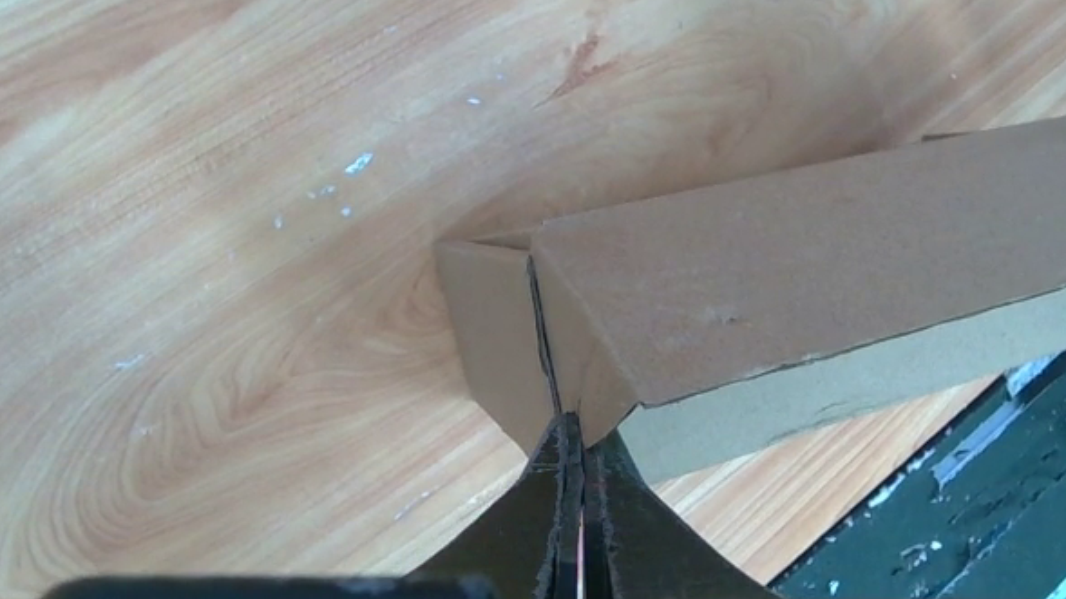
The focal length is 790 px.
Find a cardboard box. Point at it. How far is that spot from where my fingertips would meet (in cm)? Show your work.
Where the fingertips would meet: pixel (582, 432), depth ≈ 14.9 cm
Cardboard box: pixel (791, 297), depth ≈ 14.7 cm
Ahead = object depth − fingertip depth = 14.7 − 14.9 = -0.2 cm
Right of the fingertips ≈ 3.9 cm
Down from the fingertips ≈ -2.5 cm
Total distance = √(ahead² + right² + down²) = √((-0.2)² + 3.9² + (-2.5)²) = 4.6 cm
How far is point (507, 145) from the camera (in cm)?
23.3
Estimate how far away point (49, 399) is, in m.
0.195
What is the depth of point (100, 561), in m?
0.206
